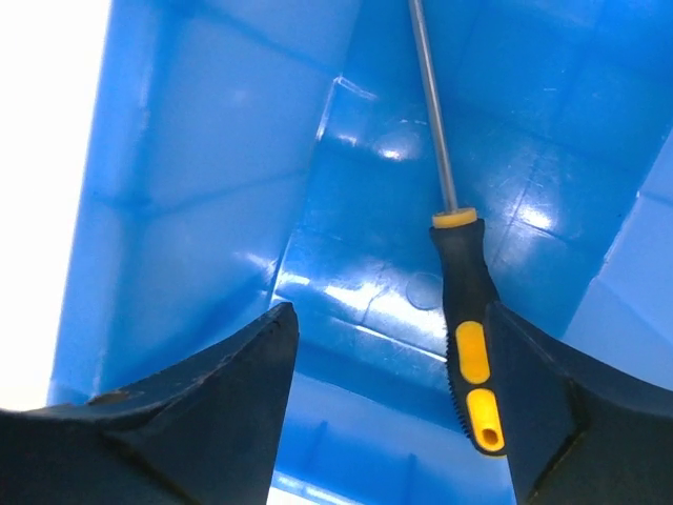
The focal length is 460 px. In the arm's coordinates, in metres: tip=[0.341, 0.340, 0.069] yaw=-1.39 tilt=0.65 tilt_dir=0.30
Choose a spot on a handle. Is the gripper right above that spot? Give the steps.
Handle: at (466, 337)
Spot straight below the gripper: (403, 273)
Gap right in the image ≈ 0.026 m
Gap up in the image ≈ -0.020 m
Image right, in the arm's axes = (cos(yaw), sin(yaw)) = (cos(-1.39), sin(-1.39)) = (0.180, -0.984)
Image up, in the arm's axes = (-sin(yaw), cos(yaw)) = (0.984, 0.180)
Move = gap right · image right + gap up · image up = 0.026 · (0.180, -0.984) + (-0.020) · (0.984, 0.180) = (-0.015, -0.029) m
Target = tip + move = (0.341, 0.340) + (-0.015, -0.029) = (0.326, 0.311) m
Length of the move = √((-0.015)² + (-0.029)²) = 0.033 m
Lined up (within 0.02 m)? 0.033 ≥ 0.02, so no
